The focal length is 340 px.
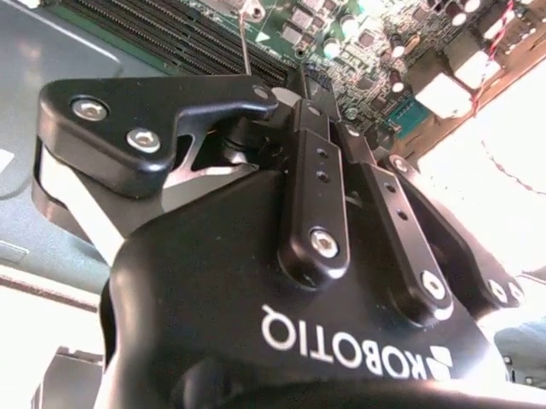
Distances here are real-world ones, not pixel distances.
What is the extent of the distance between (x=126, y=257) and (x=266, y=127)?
77mm

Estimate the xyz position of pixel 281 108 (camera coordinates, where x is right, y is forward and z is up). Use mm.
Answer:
(4, 137, 37)

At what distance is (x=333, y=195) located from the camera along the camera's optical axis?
0.092 m

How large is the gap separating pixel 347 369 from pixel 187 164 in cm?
8.2

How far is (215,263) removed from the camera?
0.068m

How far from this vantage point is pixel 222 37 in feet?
0.593

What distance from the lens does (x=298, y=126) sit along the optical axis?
0.399ft

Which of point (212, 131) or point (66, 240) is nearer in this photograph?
point (212, 131)

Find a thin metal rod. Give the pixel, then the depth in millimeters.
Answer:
(246, 55), 182 millimeters

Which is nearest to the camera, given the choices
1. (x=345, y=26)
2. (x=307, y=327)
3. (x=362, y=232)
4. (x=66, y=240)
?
(x=307, y=327)

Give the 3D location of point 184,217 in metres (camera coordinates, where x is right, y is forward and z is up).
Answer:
(-0.019, 0.073, -0.004)

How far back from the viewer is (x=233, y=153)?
0.428ft

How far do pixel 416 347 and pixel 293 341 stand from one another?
3.1cm

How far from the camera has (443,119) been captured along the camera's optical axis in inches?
7.78

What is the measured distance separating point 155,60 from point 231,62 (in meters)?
0.043

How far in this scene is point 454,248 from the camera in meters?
0.111

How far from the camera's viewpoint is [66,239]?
30.0cm

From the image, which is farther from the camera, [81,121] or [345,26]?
[345,26]
